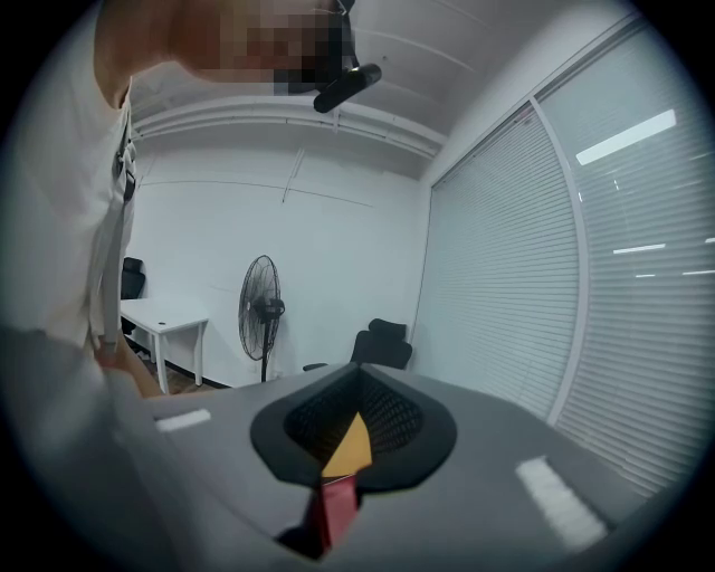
**The point at (453, 351) further away than the point at (340, 256)? Return a boolean.**
false

**Estimate depth: the black standing fan seen at (260, 304). Give it in centimeters. Leave out the unit. It may not be in the frame, in which case answer "None".**
116

